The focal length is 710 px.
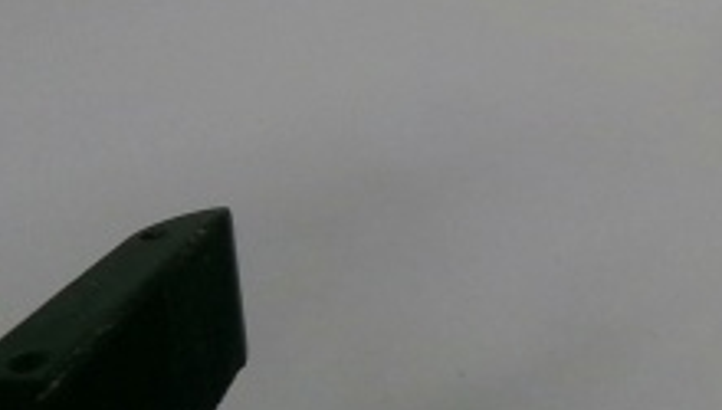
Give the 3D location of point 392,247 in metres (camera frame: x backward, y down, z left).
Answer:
(-0.175, 0.010, -0.008)

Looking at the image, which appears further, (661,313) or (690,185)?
(690,185)

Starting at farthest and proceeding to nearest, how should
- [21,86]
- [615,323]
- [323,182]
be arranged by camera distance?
[21,86] > [323,182] > [615,323]

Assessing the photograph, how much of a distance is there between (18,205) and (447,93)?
0.115 metres

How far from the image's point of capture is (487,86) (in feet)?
0.705

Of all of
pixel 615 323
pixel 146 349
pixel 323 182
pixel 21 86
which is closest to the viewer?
pixel 146 349

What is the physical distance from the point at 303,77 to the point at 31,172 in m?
0.075

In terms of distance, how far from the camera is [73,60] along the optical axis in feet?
0.716

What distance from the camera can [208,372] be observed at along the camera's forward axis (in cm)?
9.1

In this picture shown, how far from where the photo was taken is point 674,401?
148 mm

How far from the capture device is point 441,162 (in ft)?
0.637

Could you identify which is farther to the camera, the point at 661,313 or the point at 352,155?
the point at 352,155

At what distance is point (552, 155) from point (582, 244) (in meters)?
0.032

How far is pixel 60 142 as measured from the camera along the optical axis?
197 mm

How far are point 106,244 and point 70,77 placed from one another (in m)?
0.063

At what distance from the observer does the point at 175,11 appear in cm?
23.5

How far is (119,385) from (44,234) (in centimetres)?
11.5

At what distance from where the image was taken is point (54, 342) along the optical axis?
0.070 meters

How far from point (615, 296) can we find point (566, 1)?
4.99 inches

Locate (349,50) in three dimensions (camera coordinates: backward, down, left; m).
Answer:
(-0.225, -0.048, 0.003)

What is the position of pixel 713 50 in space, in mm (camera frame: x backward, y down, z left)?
(-231, -54, -123)

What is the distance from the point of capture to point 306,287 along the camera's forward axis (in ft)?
0.551

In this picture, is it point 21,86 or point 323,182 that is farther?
point 21,86
